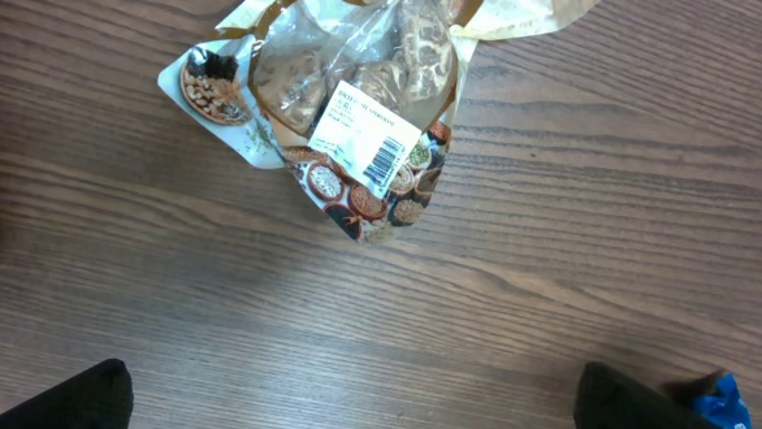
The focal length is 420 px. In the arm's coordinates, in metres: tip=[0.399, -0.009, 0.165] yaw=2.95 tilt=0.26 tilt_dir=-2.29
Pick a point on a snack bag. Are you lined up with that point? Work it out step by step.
Snack bag: pixel (321, 79)
Going straight down, the gripper lands at: (309, 224)
Error right in the picture ≈ 0.004 m
Error up in the picture ≈ 0.080 m
Picture right, in the arm's axes = (cos(yaw), sin(yaw)) = (cos(2.95), sin(2.95)) = (-0.982, 0.190)
Picture up, in the arm's axes = (-sin(yaw), cos(yaw)) = (-0.190, -0.982)
Move = error right * picture right + error up * picture up = 0.004 * (-0.982, 0.190) + 0.080 * (-0.190, -0.982) = (-0.019, -0.078) m
Goal = tip + move = (0.399, -0.009) + (-0.019, -0.078) = (0.380, -0.087) m
Distance to move = sqrt((-0.019)^2 + (-0.078)^2) = 0.080 m
Lined up (within 0.02 m)? 0.080 >= 0.02, so no
